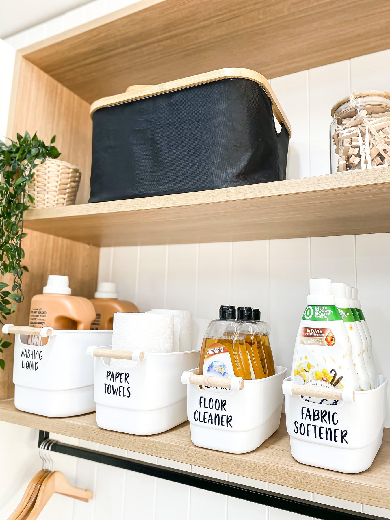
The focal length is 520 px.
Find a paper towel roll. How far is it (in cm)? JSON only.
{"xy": [141, 334], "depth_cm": 97.3}
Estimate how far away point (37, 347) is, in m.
1.06
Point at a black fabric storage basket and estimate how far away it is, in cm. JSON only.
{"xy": [187, 137], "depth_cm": 101.7}
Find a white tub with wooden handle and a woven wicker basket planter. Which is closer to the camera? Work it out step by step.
White tub with wooden handle: at (141, 390), depth ~ 94.1 cm
Woven wicker basket planter: at (54, 184), depth ~ 118.9 cm
Depths: 94.1 < 118.9
Closer to the camera: white tub with wooden handle
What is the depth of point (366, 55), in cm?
118.5
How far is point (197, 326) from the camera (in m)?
1.17
